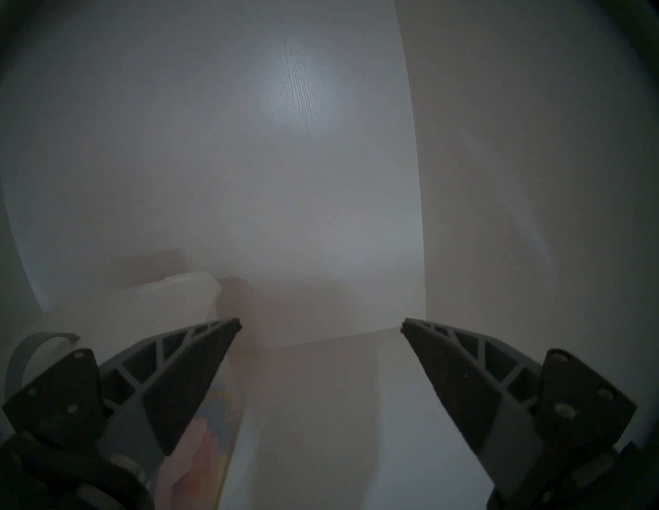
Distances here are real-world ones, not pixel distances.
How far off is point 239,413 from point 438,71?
1.956 ft

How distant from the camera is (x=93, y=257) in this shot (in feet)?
1.541

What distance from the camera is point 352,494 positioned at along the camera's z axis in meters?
0.257

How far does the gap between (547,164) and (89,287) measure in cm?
80.3

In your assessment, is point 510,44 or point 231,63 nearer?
point 510,44

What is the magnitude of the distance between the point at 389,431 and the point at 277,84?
561 millimetres

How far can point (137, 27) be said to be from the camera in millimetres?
332

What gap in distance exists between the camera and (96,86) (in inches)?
14.12

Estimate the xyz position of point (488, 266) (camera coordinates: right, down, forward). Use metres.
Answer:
(0.196, 0.015, 0.301)

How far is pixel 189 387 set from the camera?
2.93 inches

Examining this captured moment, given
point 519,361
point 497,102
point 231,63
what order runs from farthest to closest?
point 231,63
point 497,102
point 519,361

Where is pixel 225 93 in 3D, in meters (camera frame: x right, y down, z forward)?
(-0.175, -0.273, 0.393)

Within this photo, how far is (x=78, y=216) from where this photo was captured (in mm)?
438

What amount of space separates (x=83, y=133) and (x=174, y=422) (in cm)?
61.1

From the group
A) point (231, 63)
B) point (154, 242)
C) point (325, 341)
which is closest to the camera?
point (231, 63)

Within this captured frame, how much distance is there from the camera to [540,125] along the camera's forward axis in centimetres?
17.9

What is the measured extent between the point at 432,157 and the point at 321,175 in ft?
0.620

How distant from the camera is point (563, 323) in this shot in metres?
0.191

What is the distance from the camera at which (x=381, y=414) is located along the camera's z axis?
36.2 centimetres

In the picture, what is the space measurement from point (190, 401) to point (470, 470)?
35.2cm

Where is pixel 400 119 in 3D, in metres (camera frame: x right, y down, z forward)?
(0.124, -0.236, 0.424)

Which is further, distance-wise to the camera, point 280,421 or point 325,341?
point 325,341

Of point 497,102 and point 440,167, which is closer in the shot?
point 497,102
